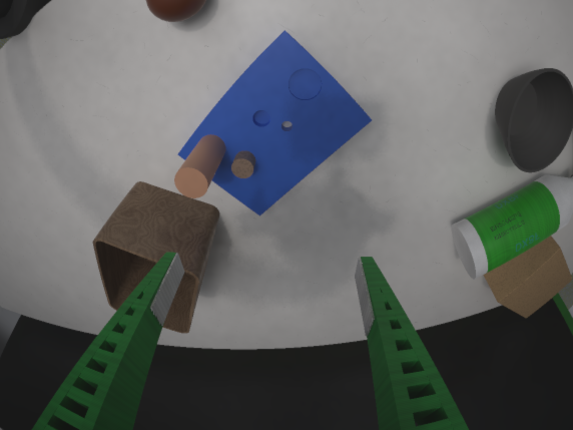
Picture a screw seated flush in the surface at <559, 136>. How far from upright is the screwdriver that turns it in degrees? 70
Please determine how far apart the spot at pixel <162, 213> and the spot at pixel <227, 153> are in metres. 0.080
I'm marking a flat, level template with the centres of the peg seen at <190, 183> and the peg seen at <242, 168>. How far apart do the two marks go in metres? 0.030
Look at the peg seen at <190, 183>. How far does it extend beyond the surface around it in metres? 0.055
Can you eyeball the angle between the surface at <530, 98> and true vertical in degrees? 90
